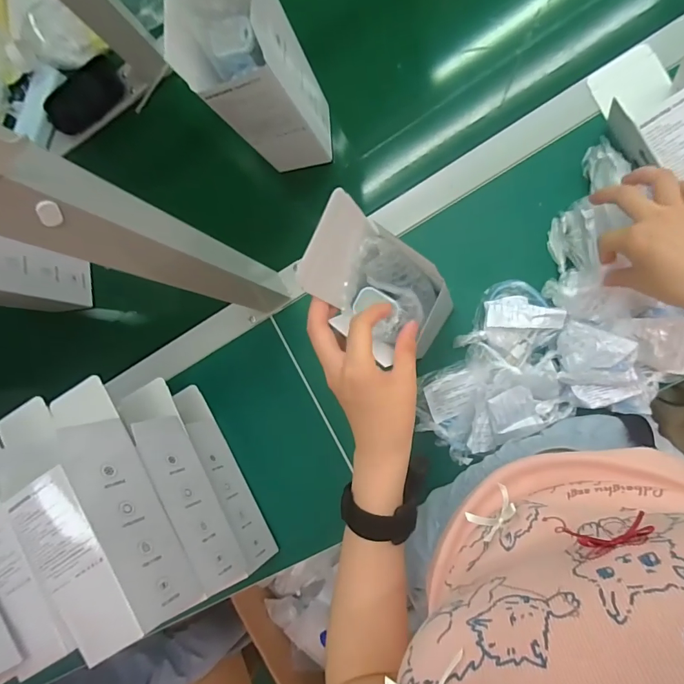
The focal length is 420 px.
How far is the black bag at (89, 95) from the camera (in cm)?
54.8
